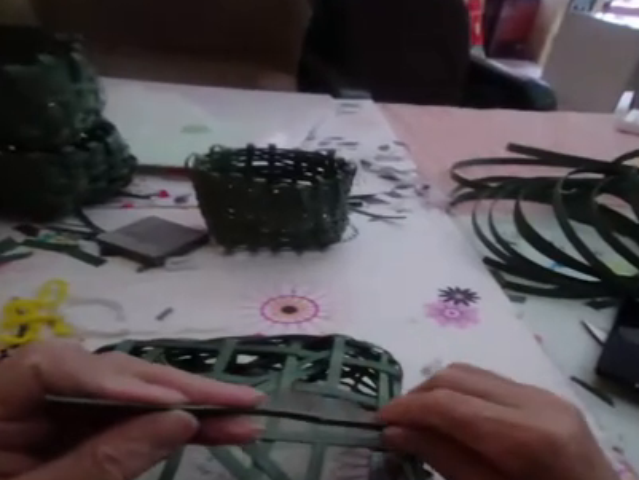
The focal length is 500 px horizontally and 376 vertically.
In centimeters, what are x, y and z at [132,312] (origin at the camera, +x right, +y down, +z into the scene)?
(-16.2, 8.7, 45.1)

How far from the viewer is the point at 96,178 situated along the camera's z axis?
2.027 ft

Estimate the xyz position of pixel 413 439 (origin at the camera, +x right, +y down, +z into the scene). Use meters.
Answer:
(0.038, 0.106, 0.182)

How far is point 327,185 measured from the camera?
517 mm

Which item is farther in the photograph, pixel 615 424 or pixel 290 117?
pixel 290 117

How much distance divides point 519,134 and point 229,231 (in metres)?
0.700

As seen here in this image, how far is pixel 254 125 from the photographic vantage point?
0.925 m

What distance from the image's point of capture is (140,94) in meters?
0.948

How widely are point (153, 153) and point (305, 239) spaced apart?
1.156 feet

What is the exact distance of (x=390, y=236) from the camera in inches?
23.08

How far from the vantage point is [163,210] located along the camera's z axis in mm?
635

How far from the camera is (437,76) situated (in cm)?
164.1

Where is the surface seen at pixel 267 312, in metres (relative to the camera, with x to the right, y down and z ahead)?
(-0.047, 0.088, 0.453)

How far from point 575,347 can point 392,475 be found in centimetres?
27.4

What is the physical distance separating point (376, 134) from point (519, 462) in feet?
2.799

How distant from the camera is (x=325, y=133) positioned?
92.3 centimetres

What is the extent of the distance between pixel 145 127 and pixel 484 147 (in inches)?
21.36

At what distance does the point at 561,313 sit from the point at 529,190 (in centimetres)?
23.2

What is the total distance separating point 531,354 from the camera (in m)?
0.396
